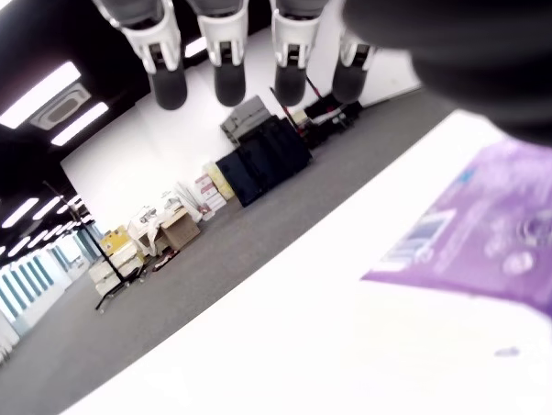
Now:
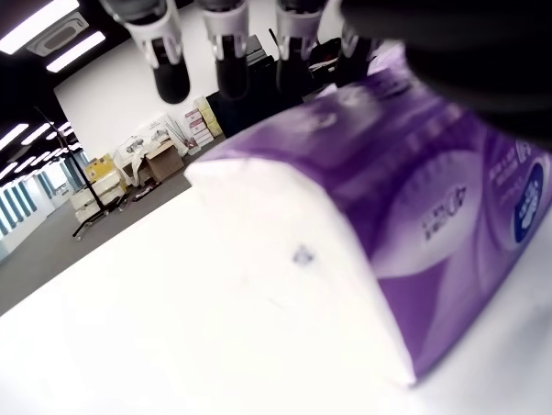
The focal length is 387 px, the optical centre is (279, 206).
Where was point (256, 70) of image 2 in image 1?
[262, 130]
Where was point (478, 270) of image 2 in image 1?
out of view
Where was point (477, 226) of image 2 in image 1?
out of view
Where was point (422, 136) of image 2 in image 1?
out of view
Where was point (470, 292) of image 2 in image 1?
out of view
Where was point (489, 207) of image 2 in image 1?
out of view
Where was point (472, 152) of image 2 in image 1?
out of view
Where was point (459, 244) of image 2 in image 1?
out of view
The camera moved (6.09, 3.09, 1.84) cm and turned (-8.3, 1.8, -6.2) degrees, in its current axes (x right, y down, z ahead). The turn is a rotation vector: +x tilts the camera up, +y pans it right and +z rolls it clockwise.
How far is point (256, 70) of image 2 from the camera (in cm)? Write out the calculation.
Match in image 1: (262, 130)
Lens distortion: too large to triangulate
Depth: about 486.0 cm
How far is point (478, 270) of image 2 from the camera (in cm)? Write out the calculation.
Match in image 1: out of view, so can't triangulate
Depth: about 8.8 cm
